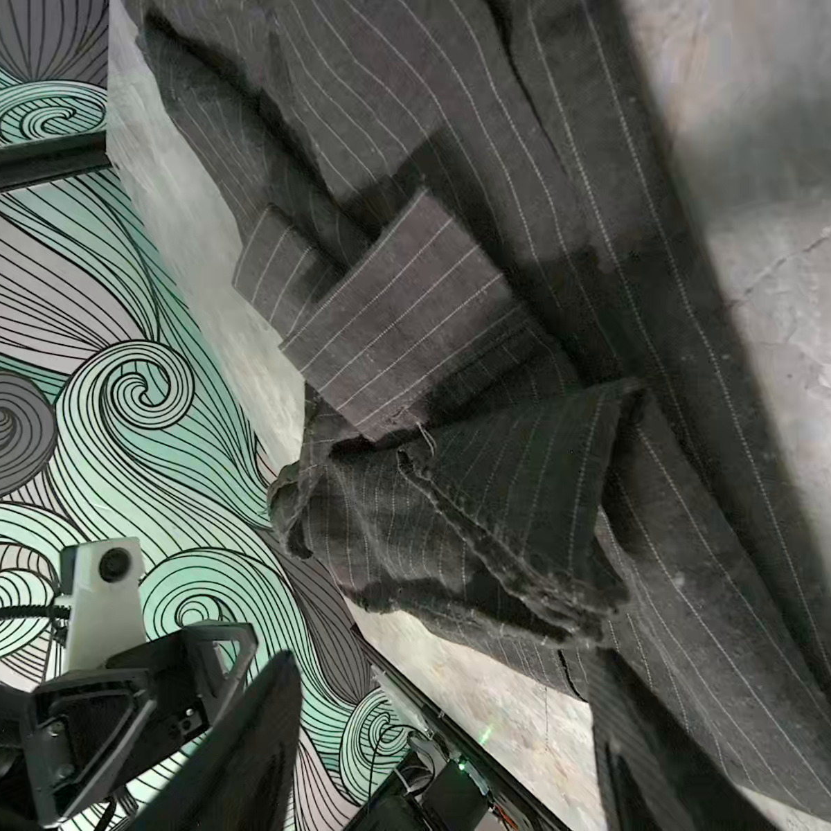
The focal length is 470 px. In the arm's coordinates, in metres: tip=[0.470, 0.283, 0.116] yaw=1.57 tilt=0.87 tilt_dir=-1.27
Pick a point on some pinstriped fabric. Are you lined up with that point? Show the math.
Pinstriped fabric: pixel (471, 102)
Going straight down, the gripper lands at: (553, 555)
Offset right in the picture ~ -0.080 m
Offset up in the picture ~ 0.077 m
Picture right, in the arm's axes = (cos(yaw), sin(yaw)) = (cos(1.57), sin(1.57)) = (0.001, 1.000)
Picture up, in the arm's axes = (-sin(yaw), cos(yaw)) = (-1.000, 0.001)
Move = offset right * picture right + offset up * picture up = -0.080 * (0.001, 1.000) + 0.077 * (-1.000, 0.001) = (-0.077, -0.080) m
Goal = tip + move = (0.470, 0.283) + (-0.077, -0.080) = (0.393, 0.203) m
Distance to move = sqrt((-0.077)**2 + (-0.080)**2) = 0.111 m
Lined up (within 0.02 m)? 0.111 >= 0.02, so no
